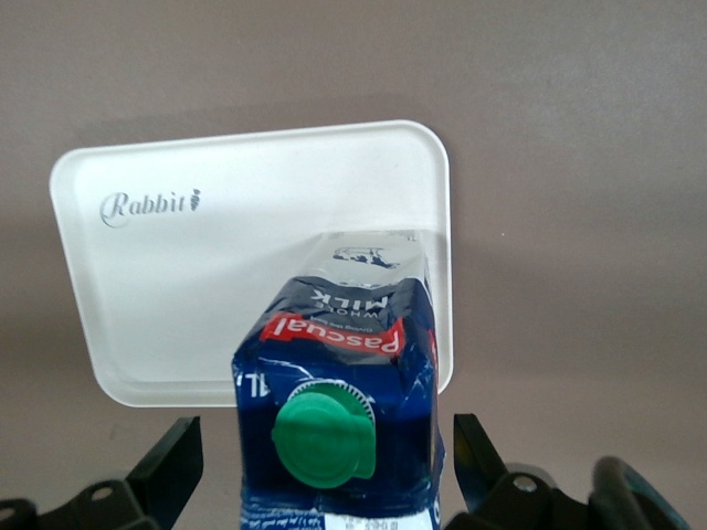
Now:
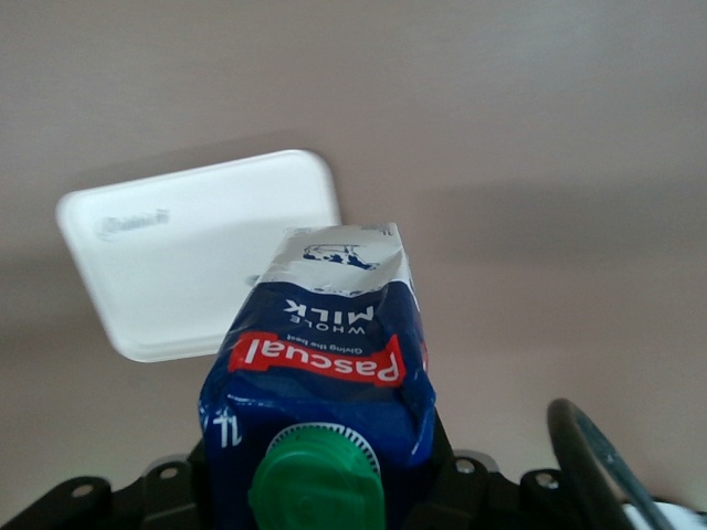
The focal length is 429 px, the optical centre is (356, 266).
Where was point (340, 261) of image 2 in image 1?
moved
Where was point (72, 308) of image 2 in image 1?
[42, 315]
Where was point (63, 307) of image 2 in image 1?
[30, 312]
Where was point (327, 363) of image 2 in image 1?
moved
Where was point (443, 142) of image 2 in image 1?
[621, 141]
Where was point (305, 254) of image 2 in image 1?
moved
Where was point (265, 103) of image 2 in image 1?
[373, 53]
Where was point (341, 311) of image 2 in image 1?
moved
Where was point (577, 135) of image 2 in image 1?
out of view
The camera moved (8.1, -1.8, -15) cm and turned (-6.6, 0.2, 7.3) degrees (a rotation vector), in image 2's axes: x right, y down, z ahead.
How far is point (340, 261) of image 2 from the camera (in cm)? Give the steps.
Same point in image 1: it moved, so can't triangulate
Estimated depth ≈ 18.3 cm
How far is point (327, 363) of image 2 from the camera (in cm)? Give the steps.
Same point in image 1: it moved, so can't triangulate
Estimated depth ≈ 11.3 cm
